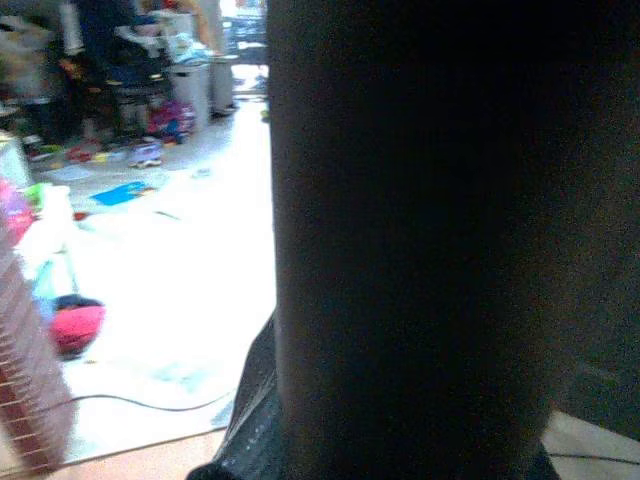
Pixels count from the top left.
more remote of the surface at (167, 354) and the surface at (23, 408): The surface at (167, 354).
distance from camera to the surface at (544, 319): 61 mm.
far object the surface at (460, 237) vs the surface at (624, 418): The surface at (624, 418).
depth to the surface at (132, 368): 1090 mm.
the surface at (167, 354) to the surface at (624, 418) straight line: 1140 mm.
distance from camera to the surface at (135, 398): 1009 mm.
